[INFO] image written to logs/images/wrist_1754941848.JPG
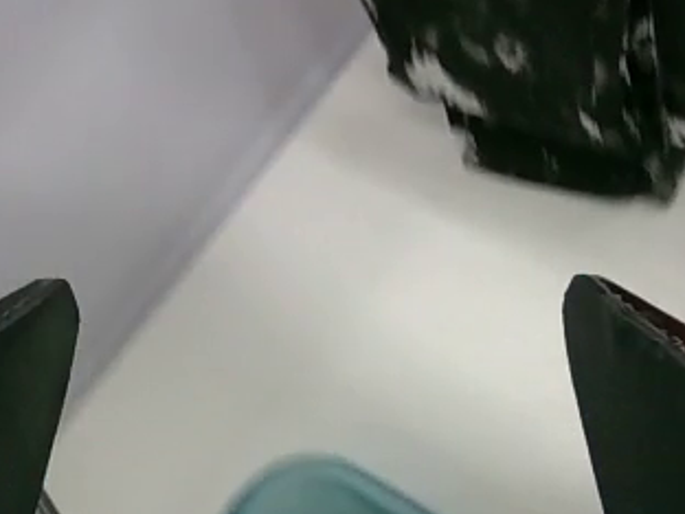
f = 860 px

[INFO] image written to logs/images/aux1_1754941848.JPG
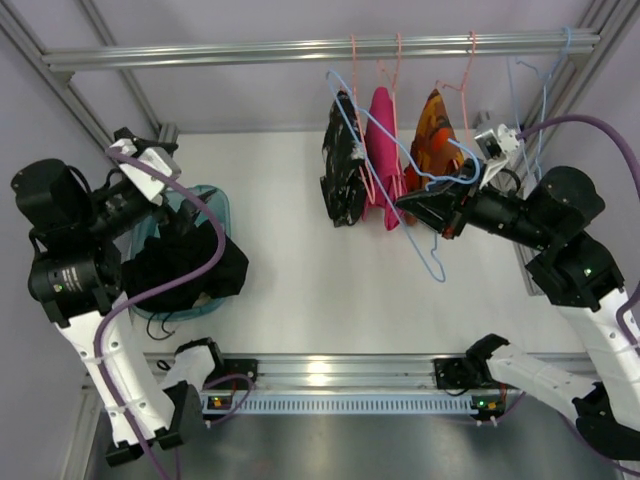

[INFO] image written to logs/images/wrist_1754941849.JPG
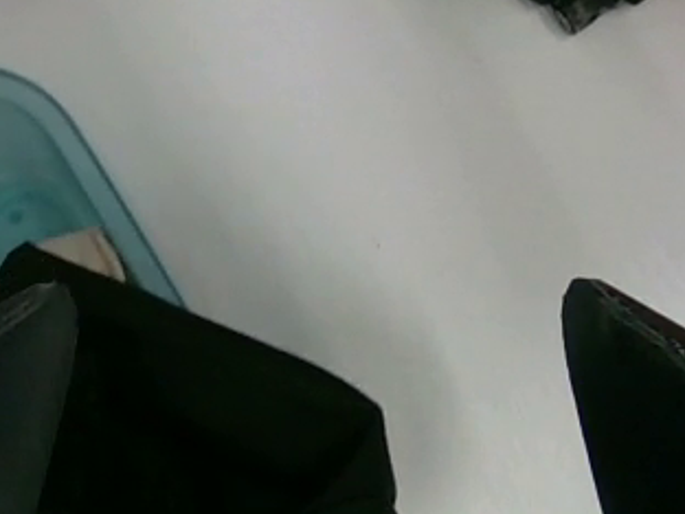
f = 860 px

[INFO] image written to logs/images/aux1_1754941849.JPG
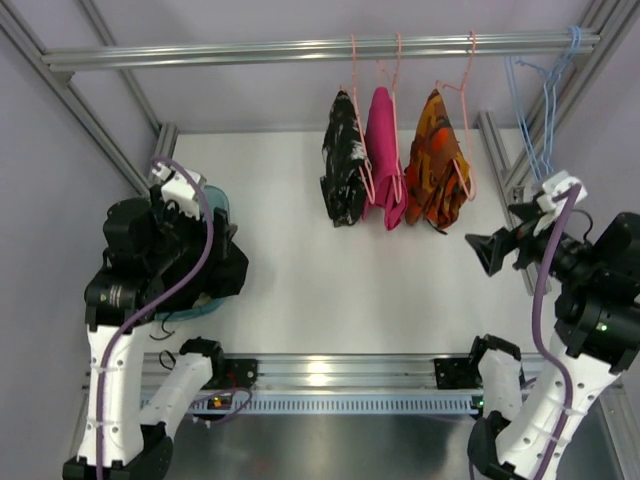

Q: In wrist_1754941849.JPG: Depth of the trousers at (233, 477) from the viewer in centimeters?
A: Roughly 35.8 centimetres
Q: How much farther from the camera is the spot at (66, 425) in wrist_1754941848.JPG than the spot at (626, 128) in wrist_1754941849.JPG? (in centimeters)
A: 34.0 centimetres
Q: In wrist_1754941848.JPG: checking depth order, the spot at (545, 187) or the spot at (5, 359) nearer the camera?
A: The spot at (5, 359)
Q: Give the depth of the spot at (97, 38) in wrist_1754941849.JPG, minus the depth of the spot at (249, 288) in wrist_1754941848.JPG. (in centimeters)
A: -28.2 centimetres
